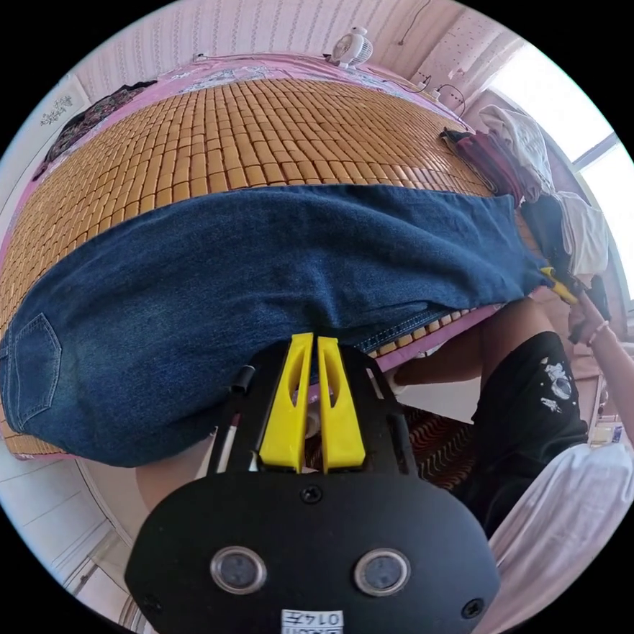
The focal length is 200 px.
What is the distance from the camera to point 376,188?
213 mm

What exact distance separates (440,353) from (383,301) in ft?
1.408

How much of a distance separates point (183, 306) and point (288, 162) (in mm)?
231

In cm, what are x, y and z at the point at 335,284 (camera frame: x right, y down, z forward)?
(1.6, -2.9, 17.8)

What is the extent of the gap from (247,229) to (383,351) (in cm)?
17.0

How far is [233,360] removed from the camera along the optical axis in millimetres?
145

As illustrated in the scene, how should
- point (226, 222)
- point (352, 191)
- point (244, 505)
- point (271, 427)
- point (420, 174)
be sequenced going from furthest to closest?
point (420, 174), point (352, 191), point (226, 222), point (271, 427), point (244, 505)

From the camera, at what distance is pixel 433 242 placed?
199 millimetres

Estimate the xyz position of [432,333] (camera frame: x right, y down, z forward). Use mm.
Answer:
(138, 18, 217)

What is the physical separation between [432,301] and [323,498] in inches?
8.14

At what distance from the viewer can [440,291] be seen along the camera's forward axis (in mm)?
203

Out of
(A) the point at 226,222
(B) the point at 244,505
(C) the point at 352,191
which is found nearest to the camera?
(B) the point at 244,505

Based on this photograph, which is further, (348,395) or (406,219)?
(406,219)

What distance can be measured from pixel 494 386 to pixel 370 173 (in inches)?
15.62

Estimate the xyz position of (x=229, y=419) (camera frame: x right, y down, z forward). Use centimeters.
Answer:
(-3.4, 3.9, 6.7)

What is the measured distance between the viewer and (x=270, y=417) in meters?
0.070

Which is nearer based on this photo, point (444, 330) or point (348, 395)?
point (348, 395)

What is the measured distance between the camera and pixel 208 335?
14.3cm

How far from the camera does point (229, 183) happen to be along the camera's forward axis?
20.2 cm

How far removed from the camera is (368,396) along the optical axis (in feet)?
0.260

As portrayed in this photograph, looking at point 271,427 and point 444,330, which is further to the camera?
point 444,330

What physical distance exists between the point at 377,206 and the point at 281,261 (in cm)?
13.5

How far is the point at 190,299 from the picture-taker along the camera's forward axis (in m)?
0.149
